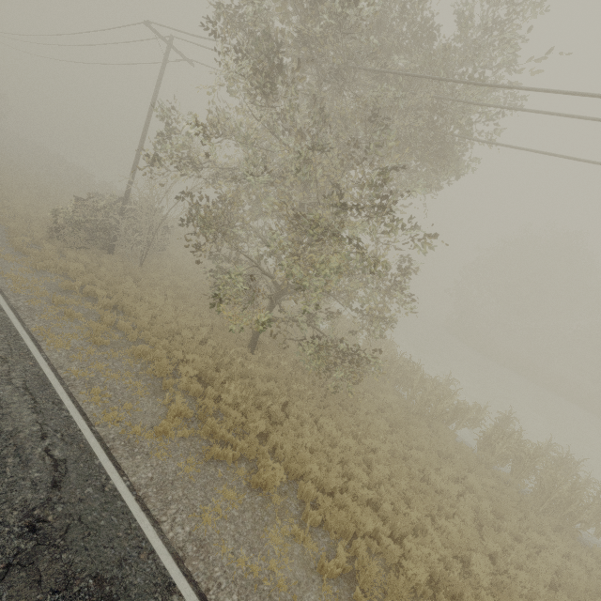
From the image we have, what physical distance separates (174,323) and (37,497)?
27.7 feet

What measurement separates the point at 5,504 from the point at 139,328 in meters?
7.54

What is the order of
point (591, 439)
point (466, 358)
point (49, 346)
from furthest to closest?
point (466, 358), point (591, 439), point (49, 346)

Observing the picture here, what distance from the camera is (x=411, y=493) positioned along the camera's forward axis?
9430mm

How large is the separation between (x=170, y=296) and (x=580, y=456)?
26.9 metres

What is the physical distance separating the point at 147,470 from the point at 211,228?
7.54 m

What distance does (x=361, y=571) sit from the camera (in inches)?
249

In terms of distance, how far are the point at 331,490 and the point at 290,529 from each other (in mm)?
2016

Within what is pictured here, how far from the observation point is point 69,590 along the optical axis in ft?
14.9

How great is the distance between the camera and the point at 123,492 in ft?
20.3

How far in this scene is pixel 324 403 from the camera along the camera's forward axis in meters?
12.3

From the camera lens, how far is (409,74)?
7445 millimetres

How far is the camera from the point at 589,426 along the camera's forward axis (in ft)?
81.9

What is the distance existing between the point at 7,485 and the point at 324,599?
6.33 metres

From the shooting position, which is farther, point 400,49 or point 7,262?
point 7,262

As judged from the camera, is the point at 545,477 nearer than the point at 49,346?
No

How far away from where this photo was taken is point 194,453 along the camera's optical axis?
787 cm

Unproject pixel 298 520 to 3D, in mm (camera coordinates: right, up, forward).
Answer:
(-57, -5301, 7234)

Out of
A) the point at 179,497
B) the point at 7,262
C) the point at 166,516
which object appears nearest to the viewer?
the point at 166,516

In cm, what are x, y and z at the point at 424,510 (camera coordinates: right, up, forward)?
(360, -607, 869)

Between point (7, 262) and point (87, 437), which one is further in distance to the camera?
point (7, 262)

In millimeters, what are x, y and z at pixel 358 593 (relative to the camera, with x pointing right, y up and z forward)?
(1175, -5951, 6113)

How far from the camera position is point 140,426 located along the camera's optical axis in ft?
25.8
